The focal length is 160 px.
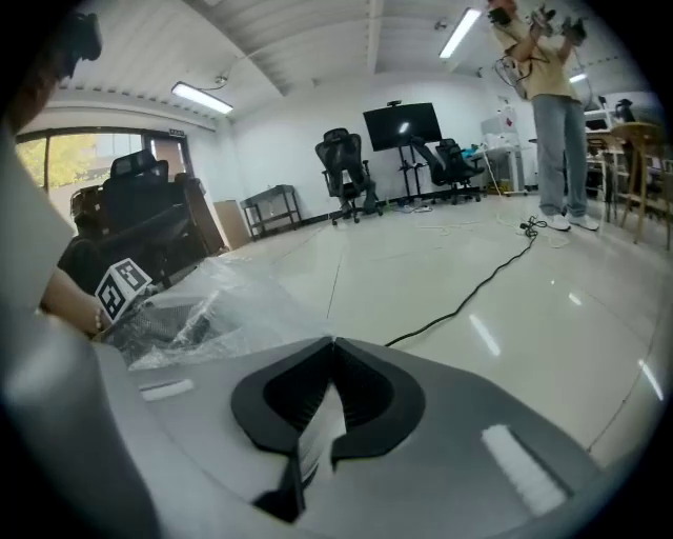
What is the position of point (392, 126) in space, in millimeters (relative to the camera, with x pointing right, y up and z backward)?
(917, 2202, -2003)

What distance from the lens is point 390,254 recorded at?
30.03 inches

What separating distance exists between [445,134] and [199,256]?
4.351 m

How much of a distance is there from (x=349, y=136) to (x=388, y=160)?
1.430 m

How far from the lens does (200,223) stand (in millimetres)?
1365

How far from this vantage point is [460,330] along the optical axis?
0.938 ft

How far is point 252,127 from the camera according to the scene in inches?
100.10

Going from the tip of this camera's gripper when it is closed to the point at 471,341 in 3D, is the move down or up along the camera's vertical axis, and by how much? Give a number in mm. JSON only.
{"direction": "down", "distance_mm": 109}

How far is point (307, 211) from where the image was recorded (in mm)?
3133

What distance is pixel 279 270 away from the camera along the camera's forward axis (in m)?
0.971

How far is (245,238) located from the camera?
3.176 meters

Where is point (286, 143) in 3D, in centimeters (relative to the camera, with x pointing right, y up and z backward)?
(-97.9, 239.1, -264.7)

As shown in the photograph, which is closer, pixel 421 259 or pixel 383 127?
pixel 421 259

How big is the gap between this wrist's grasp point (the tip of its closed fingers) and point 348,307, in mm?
382

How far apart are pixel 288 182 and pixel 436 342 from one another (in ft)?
11.240

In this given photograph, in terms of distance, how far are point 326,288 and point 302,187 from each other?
9.571 ft

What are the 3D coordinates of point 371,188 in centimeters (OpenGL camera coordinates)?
(53.6, 111.7, -221.2)

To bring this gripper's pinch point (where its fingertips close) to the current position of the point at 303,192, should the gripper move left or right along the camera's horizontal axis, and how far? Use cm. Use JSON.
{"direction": "left", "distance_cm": 64.2}

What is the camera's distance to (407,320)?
0.365m

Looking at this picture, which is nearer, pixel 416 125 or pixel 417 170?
pixel 416 125

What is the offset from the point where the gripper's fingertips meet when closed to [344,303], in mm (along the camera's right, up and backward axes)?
(35, -75, -393)

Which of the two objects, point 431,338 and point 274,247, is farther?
point 274,247

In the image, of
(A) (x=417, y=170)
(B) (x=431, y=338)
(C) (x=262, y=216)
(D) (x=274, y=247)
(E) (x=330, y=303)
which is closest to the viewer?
(B) (x=431, y=338)

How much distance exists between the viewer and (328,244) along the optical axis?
123.4cm

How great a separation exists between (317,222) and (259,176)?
1633 mm

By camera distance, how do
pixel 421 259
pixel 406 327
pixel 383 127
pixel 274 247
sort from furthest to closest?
pixel 383 127, pixel 274 247, pixel 421 259, pixel 406 327

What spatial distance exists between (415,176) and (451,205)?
1.135m
